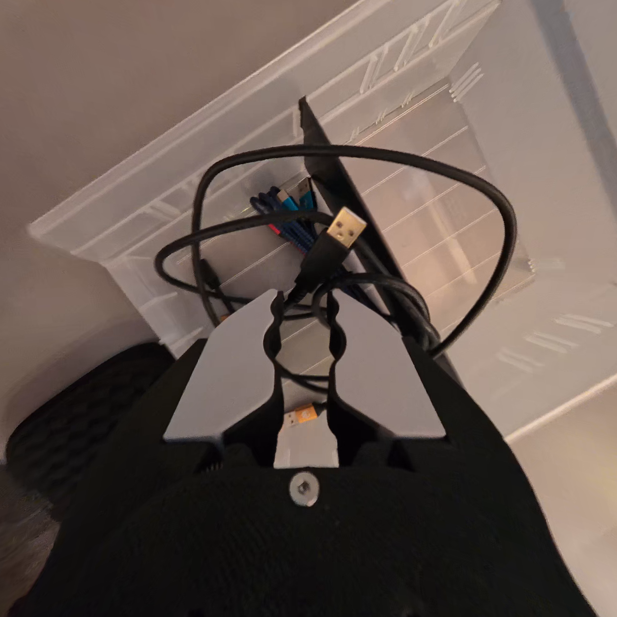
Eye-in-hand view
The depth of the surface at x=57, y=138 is 19.6 cm.
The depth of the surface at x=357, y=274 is 12.9 cm.
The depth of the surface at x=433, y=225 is 21.8 cm.
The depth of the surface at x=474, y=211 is 21.8 cm.
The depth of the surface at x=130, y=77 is 19.1 cm.
